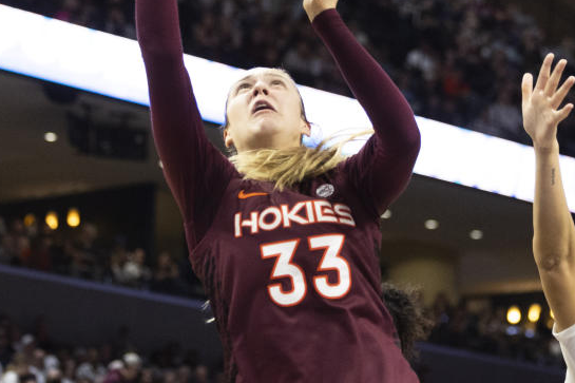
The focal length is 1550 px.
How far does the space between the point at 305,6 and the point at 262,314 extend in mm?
811

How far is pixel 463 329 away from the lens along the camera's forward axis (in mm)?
22013

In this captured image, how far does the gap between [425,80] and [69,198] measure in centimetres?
582

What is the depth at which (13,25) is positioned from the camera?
15562mm

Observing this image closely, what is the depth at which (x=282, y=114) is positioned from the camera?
11.3ft

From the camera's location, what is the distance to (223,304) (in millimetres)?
3268

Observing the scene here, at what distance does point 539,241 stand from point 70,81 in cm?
1307

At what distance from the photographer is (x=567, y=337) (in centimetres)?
343

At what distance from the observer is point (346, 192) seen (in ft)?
11.0

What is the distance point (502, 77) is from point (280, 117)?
19.5 m

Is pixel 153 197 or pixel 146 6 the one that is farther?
pixel 153 197

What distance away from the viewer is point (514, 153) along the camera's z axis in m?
19.6

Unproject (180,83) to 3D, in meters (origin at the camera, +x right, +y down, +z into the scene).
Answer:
(-0.22, -0.23, 3.28)

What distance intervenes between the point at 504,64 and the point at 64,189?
676 centimetres

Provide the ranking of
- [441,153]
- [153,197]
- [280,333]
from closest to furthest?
[280,333] → [441,153] → [153,197]

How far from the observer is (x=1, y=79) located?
17160mm

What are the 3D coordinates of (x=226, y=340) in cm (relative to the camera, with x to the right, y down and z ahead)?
(-13, 31, 330)

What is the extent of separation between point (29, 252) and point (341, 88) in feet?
13.8

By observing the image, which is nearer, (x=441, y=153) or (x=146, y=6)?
(x=146, y=6)

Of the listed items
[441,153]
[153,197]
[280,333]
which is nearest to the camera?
[280,333]

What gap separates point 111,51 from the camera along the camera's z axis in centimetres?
1628

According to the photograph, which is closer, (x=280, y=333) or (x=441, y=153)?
(x=280, y=333)

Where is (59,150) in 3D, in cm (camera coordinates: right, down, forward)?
(-299, -55, 2075)
